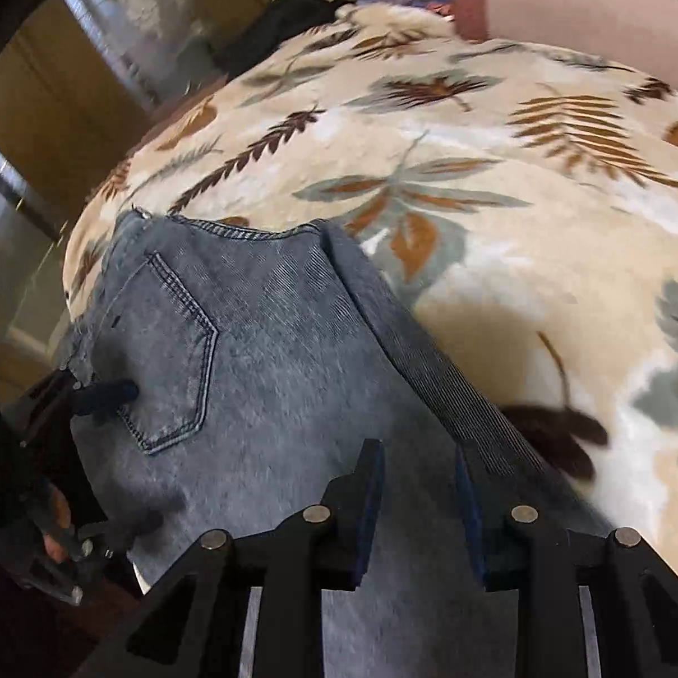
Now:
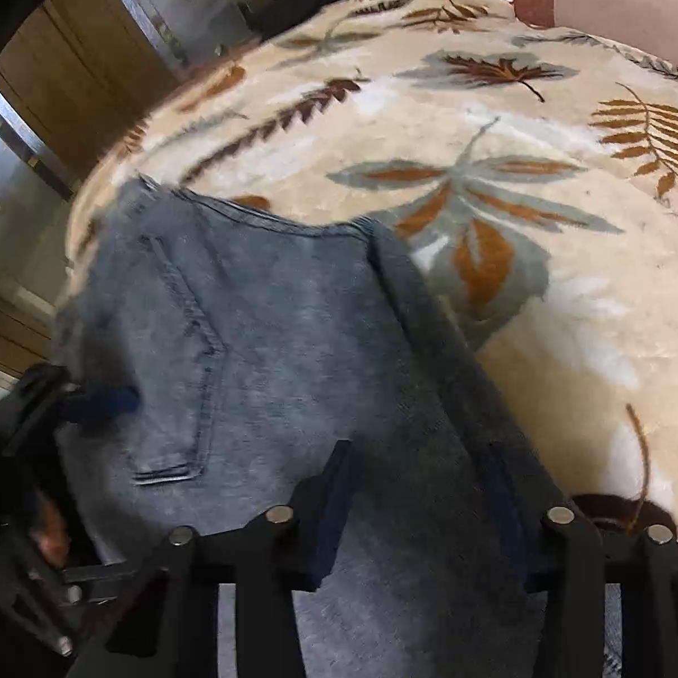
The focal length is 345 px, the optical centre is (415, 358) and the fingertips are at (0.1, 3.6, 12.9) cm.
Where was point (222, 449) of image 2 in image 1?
[217, 402]
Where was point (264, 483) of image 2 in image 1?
[251, 422]
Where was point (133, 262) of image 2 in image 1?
[138, 272]
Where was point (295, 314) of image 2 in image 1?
[271, 294]
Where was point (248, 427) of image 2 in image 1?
[238, 383]
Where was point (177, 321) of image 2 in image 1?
[178, 313]
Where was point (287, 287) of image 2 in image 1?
[264, 277]
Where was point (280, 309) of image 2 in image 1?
[260, 294]
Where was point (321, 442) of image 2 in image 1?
[293, 384]
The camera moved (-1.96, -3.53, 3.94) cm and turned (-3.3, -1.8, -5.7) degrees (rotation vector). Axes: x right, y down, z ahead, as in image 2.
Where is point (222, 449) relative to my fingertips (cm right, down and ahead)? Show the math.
Same point in image 1: (217, 402)
Lens distortion: too large to triangulate
Depth by eye ~ 13.1 cm
Right of the camera ~ -8.5 cm
Down from the camera ~ 4.0 cm
From the fingertips = (right, down, depth) - fingertips = (-8.5, 4.0, 13.1) - (0.1, 3.6, 12.9) = (-8.6, 0.4, 0.2) cm
Between the fingers? no
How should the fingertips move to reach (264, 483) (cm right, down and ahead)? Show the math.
Same point in image 1: (251, 422)
Lens distortion: too large to triangulate
Depth by eye ~ 12.5 cm
Right of the camera ~ -6.2 cm
Down from the camera ~ 5.1 cm
From the fingertips = (right, down, depth) - fingertips = (-6.2, 5.1, 12.5) - (0.1, 3.6, 12.9) = (-6.3, 1.5, -0.4) cm
Between the fingers? no
